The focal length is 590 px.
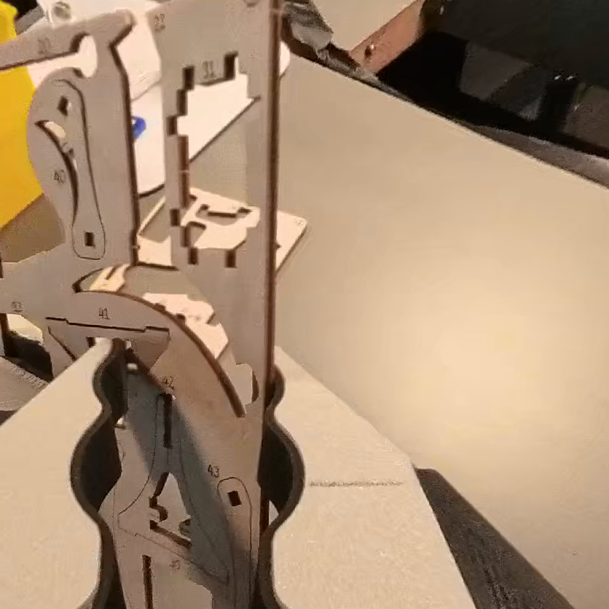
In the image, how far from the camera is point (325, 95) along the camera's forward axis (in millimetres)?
409

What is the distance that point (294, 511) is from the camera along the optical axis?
0.083m

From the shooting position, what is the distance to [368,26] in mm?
448

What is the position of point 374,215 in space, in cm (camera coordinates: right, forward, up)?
(3.2, 34.3, 4.4)

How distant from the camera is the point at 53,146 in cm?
13.2

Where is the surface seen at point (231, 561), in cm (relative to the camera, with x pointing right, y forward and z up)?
(-1.8, 13.0, -6.1)

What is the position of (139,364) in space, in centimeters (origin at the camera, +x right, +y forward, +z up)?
(-4.0, 13.2, -1.4)

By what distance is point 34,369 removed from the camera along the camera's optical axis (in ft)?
0.483

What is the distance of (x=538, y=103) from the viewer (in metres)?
0.446

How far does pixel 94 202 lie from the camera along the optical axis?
129mm

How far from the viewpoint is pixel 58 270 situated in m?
0.136

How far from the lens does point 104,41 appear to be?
0.118m
